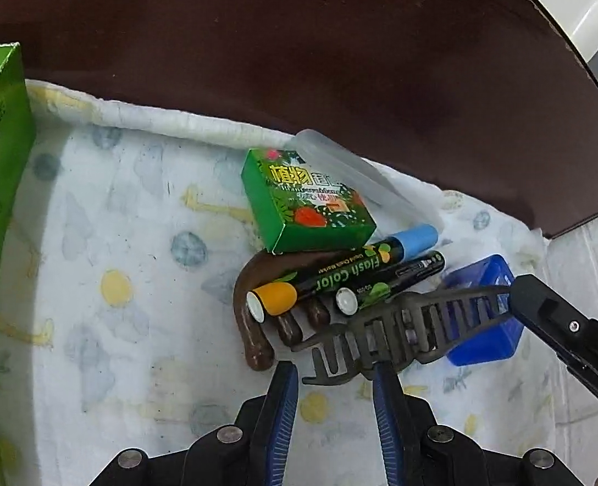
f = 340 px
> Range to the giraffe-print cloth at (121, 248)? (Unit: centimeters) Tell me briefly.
I'd estimate 14.5 cm.
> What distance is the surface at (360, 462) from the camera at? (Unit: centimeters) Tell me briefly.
I'd say 15.2 cm.
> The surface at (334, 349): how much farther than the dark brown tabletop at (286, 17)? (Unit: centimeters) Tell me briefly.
Just about 2.8 cm.
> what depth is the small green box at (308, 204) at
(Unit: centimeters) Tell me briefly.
Around 16.2 cm.
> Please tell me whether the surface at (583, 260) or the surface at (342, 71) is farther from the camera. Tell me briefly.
The surface at (583, 260).
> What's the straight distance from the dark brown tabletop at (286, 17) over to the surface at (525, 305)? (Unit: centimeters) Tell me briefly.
The distance is about 17.0 cm.
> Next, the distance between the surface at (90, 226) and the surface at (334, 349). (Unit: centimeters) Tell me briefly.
The distance is about 13.0 cm.
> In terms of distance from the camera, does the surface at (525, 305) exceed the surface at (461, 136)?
No
